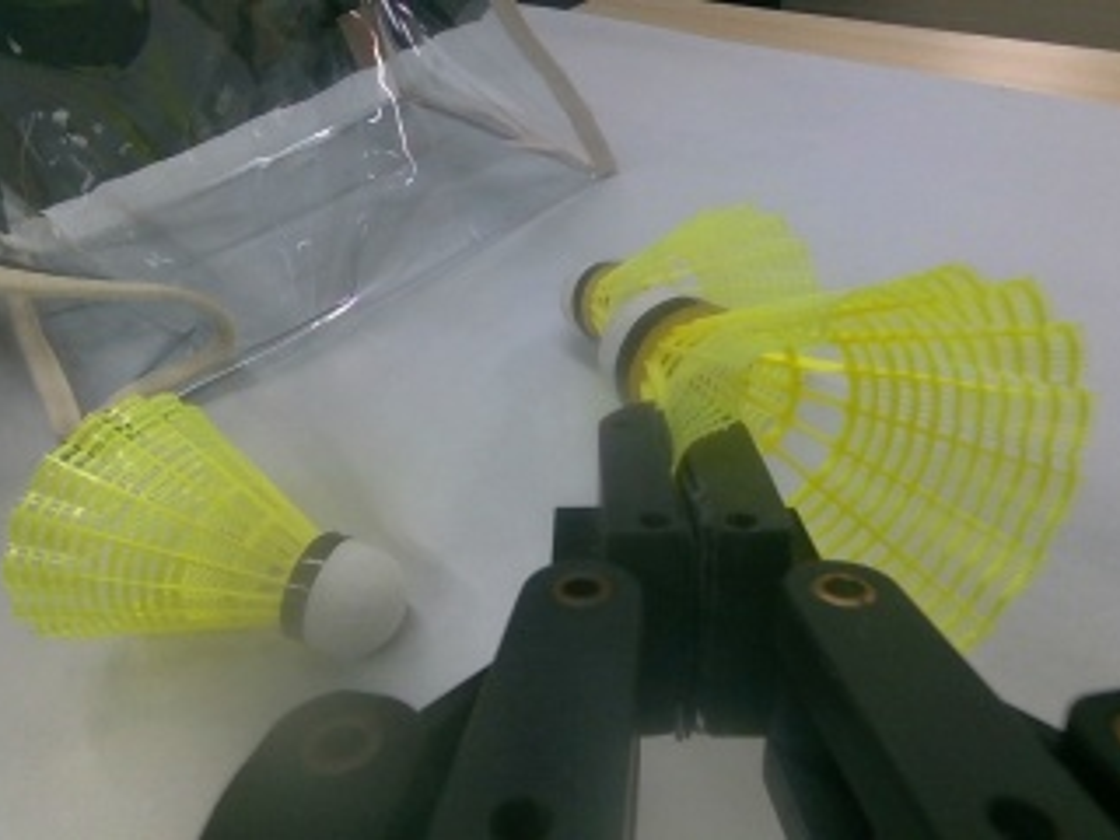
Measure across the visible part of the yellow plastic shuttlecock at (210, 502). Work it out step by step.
Real size ≈ 5.0 cm
Edges: (201, 628), (216, 429)
Size in pixels = √((216 − 201)² + (628 − 429)²) = 200 px
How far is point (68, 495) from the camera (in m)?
0.165
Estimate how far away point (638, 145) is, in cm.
35.9
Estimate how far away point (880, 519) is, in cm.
14.3
